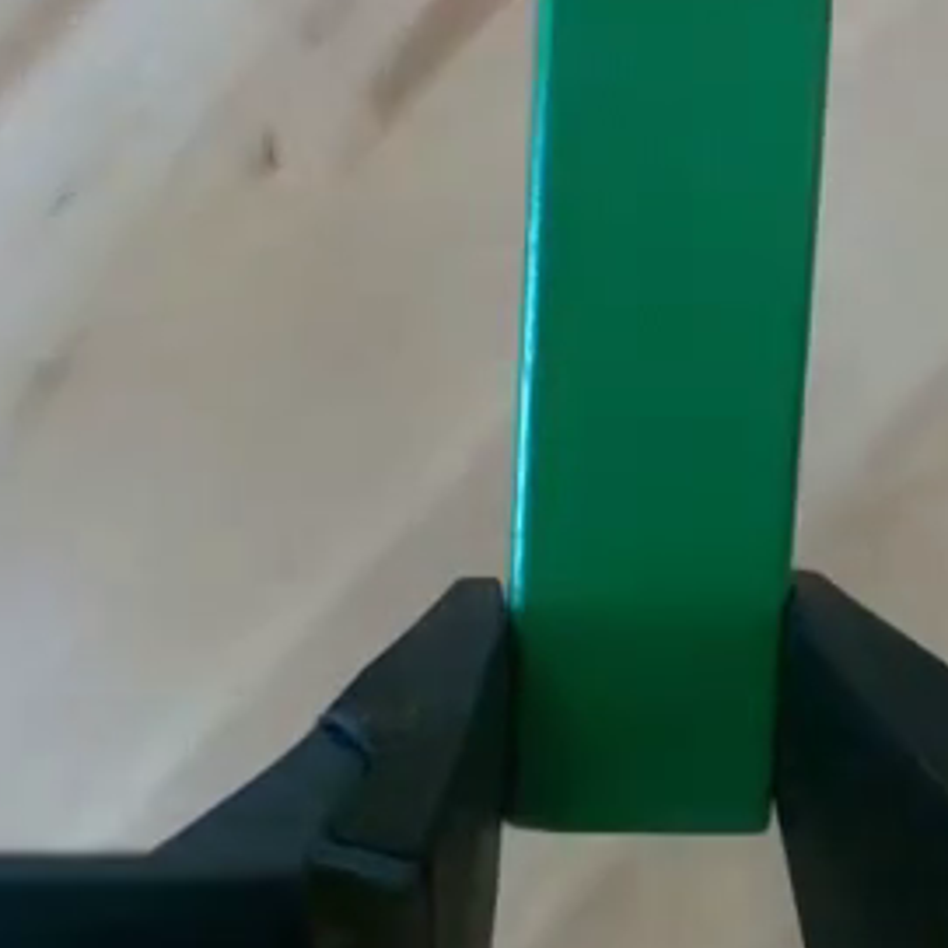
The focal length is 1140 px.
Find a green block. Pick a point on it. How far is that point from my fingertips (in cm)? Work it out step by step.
Where the fingertips would meet: pixel (637, 639), depth ≈ 11.0 cm
Green block: pixel (683, 47), depth ≈ 9.2 cm
Forward = object depth - fingertip depth = 9.2 - 11.0 = -1.8 cm
Right of the fingertips ≈ 0.2 cm
Down from the fingertips ≈ -5.1 cm
Distance = √(forward² + right² + down²) = √((-1.8)² + 0.2² + (-5.1)²) = 5.4 cm
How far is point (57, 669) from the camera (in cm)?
17.1
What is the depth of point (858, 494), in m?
0.184
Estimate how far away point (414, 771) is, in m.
0.069
